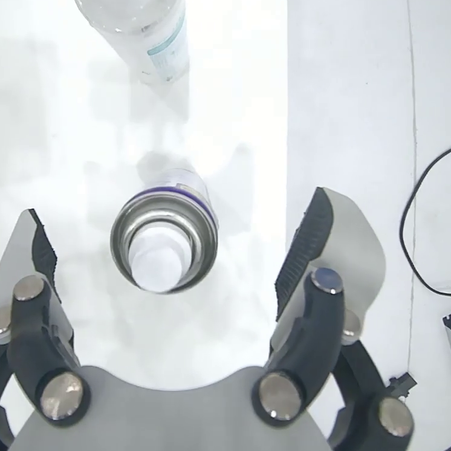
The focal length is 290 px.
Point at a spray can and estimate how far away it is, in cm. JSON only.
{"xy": [165, 231], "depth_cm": 10.5}
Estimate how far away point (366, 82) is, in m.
0.69
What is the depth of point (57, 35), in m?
0.18
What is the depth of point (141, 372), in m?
0.23
